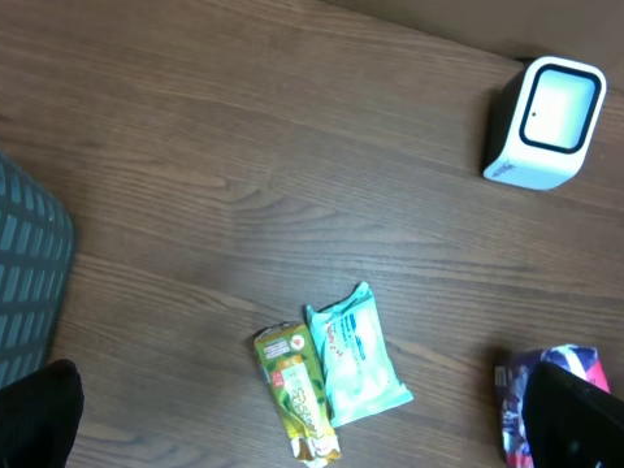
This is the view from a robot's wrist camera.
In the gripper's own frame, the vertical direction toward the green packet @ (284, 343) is down.
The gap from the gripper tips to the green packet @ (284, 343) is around 0.329 m.
